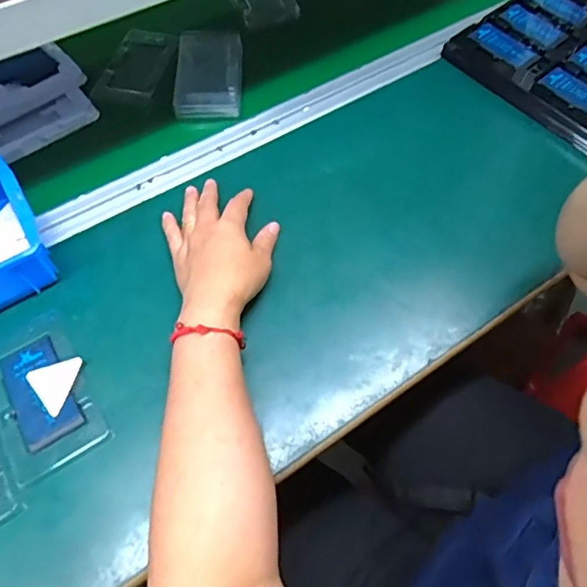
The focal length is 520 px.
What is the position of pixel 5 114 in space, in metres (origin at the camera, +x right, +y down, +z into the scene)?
(-0.321, -0.202, 0.573)

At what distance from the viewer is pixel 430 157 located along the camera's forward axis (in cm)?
55.6

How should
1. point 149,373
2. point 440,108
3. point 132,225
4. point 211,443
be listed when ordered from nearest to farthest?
point 211,443, point 149,373, point 132,225, point 440,108

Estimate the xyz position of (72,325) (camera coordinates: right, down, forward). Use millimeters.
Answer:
(-193, 26, 471)

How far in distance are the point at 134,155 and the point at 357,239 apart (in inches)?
11.06

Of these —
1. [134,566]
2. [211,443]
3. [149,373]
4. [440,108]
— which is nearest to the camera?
[211,443]

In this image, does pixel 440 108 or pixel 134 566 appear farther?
pixel 440 108

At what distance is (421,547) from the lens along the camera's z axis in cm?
55.5

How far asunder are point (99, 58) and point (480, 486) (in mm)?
627

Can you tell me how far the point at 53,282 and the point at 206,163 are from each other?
0.659 ft

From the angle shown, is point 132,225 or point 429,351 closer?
point 429,351

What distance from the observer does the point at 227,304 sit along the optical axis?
0.42m

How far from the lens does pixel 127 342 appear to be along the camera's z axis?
465 millimetres

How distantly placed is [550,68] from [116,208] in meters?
0.52

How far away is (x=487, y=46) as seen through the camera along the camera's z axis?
598 millimetres

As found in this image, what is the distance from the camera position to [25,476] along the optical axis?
425 mm

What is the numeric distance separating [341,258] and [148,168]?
23.2 cm

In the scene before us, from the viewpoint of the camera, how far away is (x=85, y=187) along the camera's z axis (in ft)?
1.94

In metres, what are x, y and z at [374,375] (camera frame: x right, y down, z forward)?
(0.070, 0.067, 0.455)

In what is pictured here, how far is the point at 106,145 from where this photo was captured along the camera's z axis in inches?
23.43

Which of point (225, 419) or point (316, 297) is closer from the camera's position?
point (225, 419)

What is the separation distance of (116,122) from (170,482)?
0.41 metres

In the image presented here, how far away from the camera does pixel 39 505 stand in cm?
42.1
